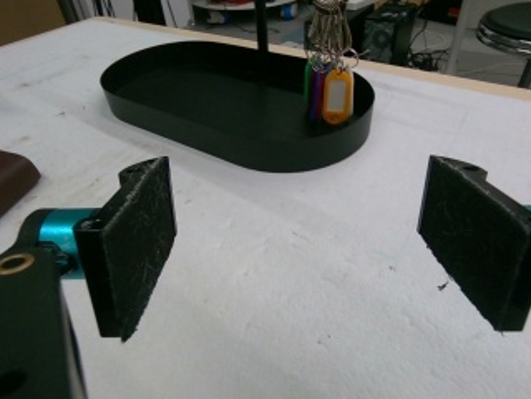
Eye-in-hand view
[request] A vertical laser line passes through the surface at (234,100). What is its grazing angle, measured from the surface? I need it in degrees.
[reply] 90 deg.
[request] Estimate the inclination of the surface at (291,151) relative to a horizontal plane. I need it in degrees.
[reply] 87 deg.
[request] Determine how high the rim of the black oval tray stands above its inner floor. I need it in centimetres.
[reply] 2.8 cm.
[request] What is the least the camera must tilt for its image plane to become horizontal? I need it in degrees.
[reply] 48 deg.
